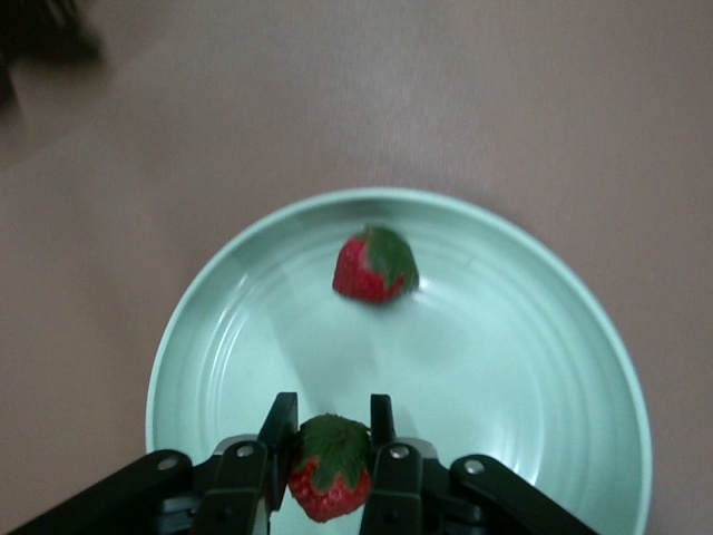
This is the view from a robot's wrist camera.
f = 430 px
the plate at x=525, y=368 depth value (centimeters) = 17.9
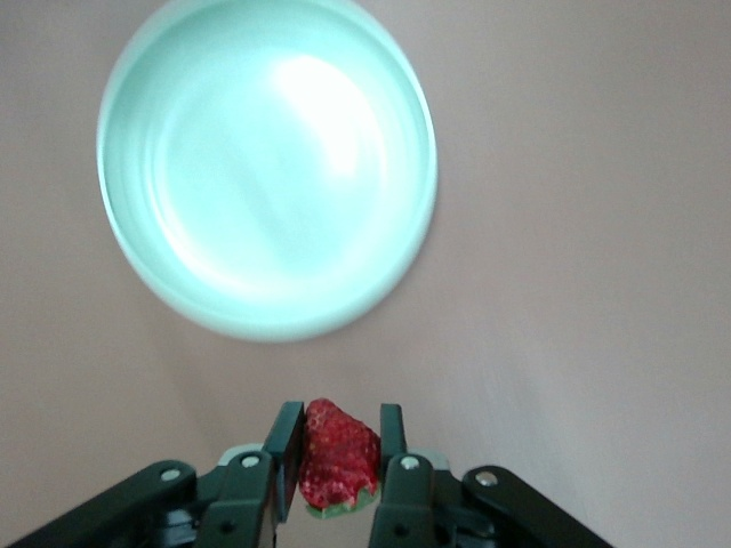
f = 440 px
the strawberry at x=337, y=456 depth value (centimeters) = 14.1
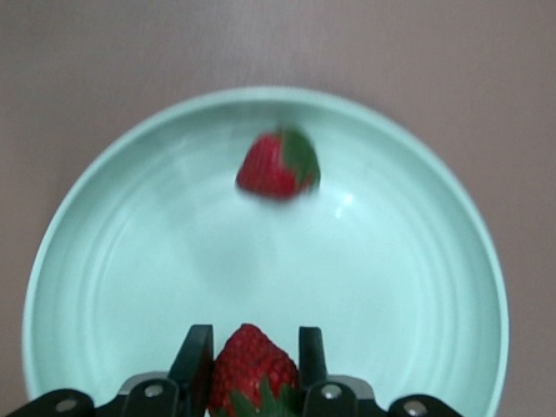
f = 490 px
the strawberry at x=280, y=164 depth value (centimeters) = 19.8
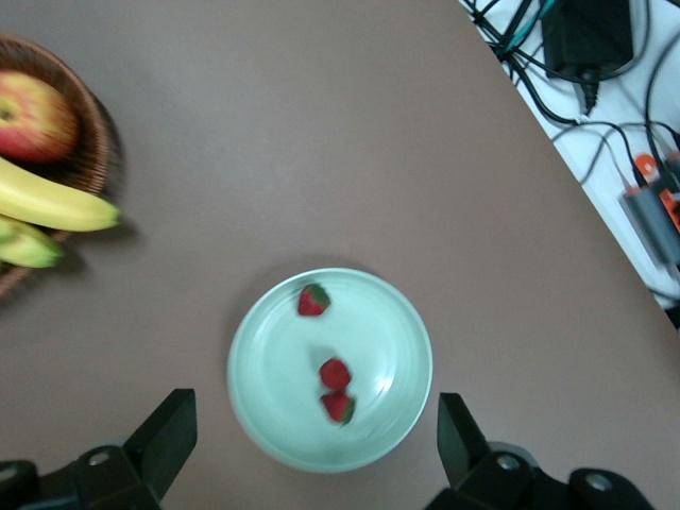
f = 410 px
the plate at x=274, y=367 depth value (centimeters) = 41.6
